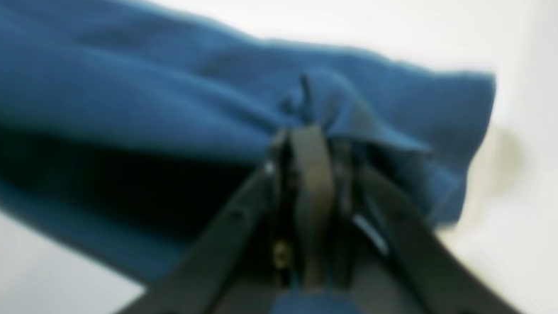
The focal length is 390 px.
Q1. Please tell me the depth of the point at (175, 236) as seen from the camera. I need it in cm. Just the number.
A1. 19.4

Q2. Give me the range from the camera to the point at (335, 16). I need it in cm. Just the number.
A2. 25.6

Q3. quick check: the point at (546, 43) or the point at (231, 217) closer to cam?
A3. point at (231, 217)

